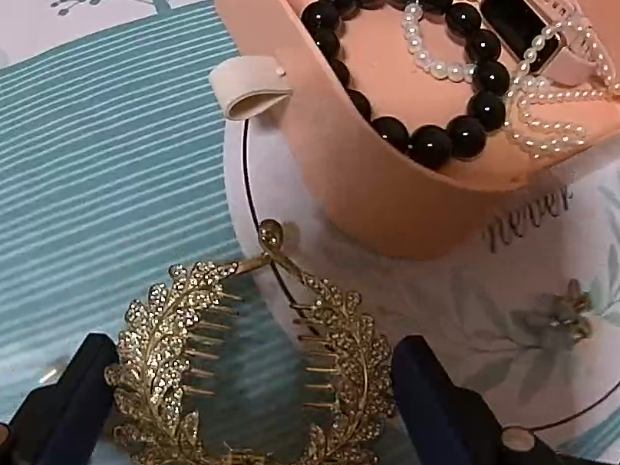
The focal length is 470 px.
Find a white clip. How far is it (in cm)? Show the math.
Pixel: (252, 83)
Opposite edges: (237, 56), (263, 113)
Apparent size = √((263 − 237)² + (113 − 56)²) = 63 px
True size ≈ 1.9 cm
Distance from the camera = focal length × true size / apparent size = 470 × 1.9 / 63 = 14.2 cm
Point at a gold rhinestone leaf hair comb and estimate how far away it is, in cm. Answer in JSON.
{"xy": [252, 394], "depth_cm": 12.7}
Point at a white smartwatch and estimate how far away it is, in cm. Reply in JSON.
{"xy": [544, 21], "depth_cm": 15.2}
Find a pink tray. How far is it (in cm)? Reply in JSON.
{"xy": [275, 10], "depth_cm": 12.2}
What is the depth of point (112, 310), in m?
0.14
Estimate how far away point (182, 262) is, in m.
0.14
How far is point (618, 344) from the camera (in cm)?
13.3
